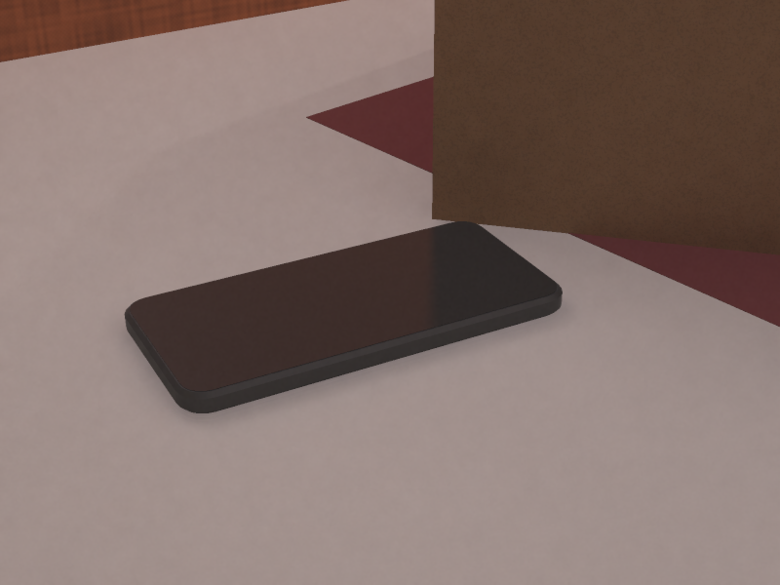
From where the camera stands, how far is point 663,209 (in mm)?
493

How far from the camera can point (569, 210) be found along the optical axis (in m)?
0.503

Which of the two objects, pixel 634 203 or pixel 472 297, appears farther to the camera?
pixel 634 203

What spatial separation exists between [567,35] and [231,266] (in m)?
0.154

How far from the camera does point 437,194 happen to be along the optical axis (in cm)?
51.4

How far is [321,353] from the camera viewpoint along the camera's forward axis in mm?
415

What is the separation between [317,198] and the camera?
538mm

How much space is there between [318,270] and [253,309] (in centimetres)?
3.5

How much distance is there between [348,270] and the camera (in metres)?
0.465

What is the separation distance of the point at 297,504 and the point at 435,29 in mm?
205

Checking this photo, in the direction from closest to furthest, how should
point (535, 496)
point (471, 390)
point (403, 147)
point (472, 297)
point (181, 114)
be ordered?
point (535, 496) → point (471, 390) → point (472, 297) → point (403, 147) → point (181, 114)

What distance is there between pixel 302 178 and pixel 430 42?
19.7cm

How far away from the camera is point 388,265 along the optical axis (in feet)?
1.535

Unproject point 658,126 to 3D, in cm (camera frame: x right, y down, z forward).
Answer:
(10.1, -6.3, 47.7)

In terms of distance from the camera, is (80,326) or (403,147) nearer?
(80,326)

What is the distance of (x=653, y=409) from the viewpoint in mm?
400

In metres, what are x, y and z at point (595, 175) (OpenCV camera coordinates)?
(0.080, -0.046, 0.493)
